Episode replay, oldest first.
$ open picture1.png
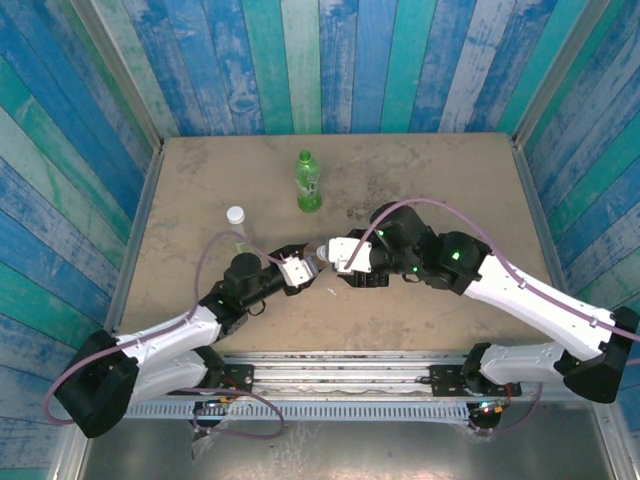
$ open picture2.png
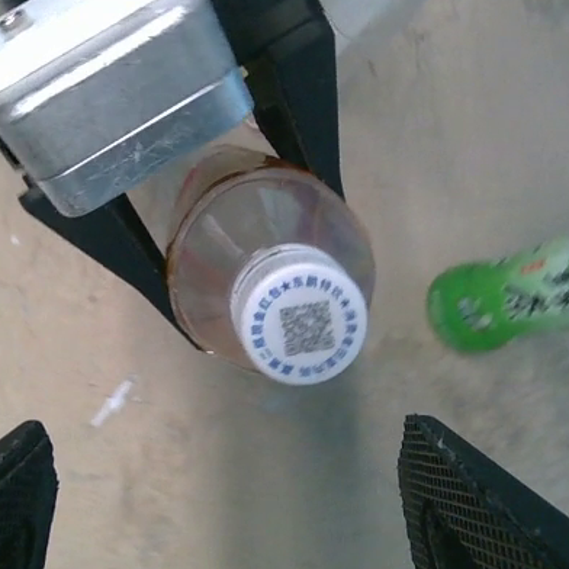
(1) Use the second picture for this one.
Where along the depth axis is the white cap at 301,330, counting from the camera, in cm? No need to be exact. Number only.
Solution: 13
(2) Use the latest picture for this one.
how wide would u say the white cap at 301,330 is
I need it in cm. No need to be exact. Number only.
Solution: 3
